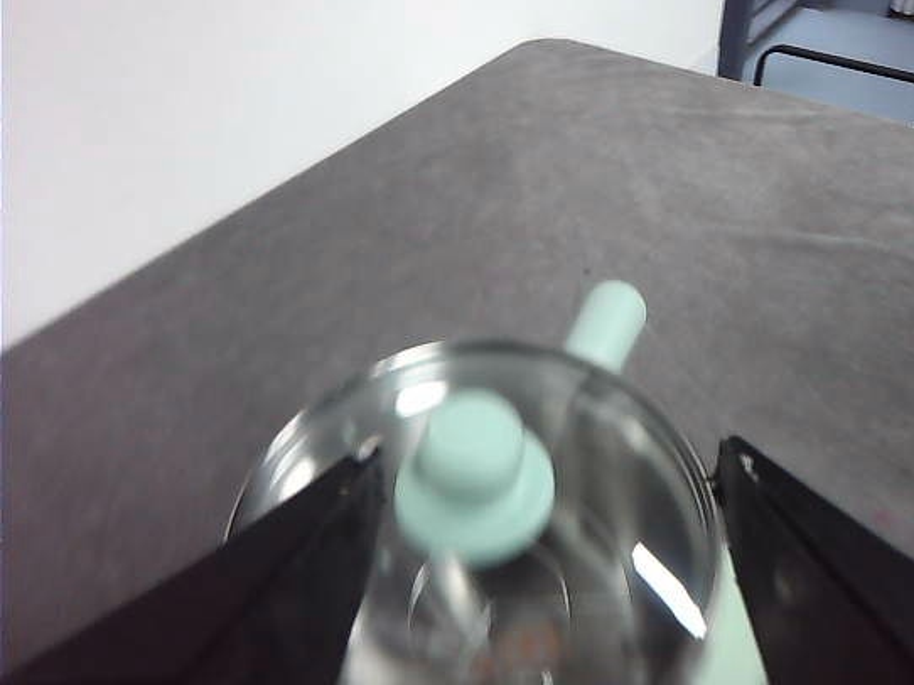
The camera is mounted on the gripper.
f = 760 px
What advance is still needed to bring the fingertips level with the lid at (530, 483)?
94 mm

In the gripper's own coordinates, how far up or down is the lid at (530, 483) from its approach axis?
down 70 mm

